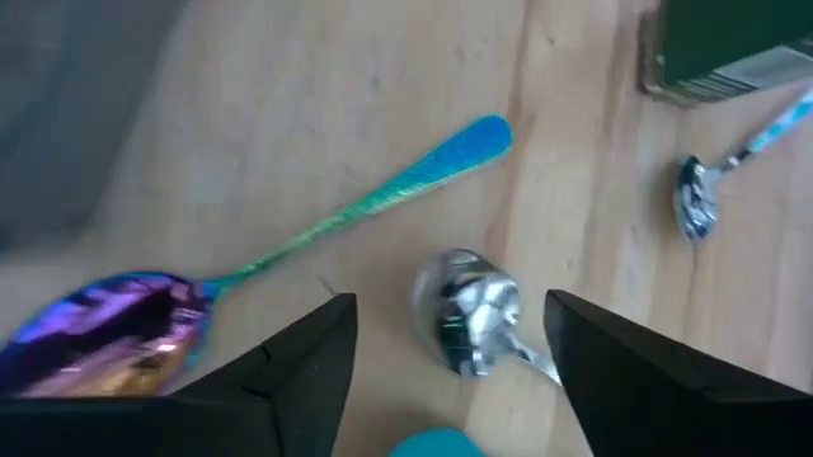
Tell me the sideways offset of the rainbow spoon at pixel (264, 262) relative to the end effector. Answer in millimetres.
left by 57
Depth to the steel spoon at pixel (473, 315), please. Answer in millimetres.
130
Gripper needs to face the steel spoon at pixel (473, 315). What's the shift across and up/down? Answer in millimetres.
right by 10, down by 14
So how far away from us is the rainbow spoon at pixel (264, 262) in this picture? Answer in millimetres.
132
